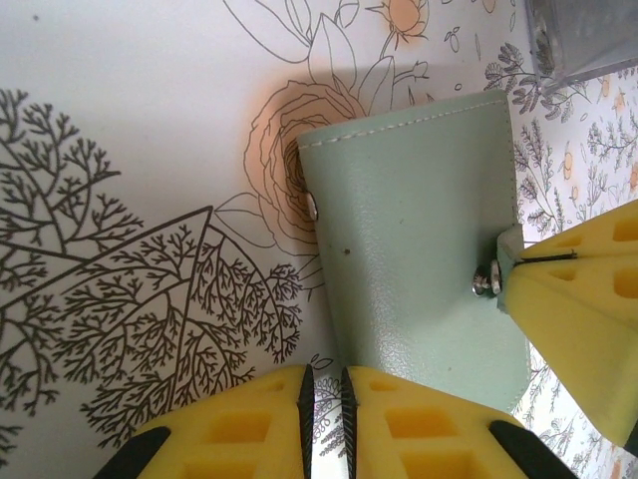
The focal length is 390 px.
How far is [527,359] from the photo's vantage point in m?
0.14

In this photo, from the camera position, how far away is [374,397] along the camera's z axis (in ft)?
0.24

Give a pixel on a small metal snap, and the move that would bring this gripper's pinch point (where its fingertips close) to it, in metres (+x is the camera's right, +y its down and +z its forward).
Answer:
[485, 281], offset (0.044, -0.023, 0.015)

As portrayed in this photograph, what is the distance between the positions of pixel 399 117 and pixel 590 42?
12.2cm

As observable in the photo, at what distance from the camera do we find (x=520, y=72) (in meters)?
0.15

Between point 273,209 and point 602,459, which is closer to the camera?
point 273,209

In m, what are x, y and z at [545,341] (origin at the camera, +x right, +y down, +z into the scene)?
(0.054, 0.025, 0.094)

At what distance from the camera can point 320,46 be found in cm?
9.1

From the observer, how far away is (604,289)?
0.260 ft

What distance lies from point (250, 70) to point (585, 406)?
104mm

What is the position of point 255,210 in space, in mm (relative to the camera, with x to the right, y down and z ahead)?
(-14, -6, 84)

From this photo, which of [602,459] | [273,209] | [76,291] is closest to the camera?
[76,291]

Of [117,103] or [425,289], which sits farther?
[425,289]

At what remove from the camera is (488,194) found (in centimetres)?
10.8

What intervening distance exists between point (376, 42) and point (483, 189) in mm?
49

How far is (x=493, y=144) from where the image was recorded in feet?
0.35

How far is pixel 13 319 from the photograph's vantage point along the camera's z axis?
0.193 feet

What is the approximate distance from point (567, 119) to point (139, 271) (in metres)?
0.21
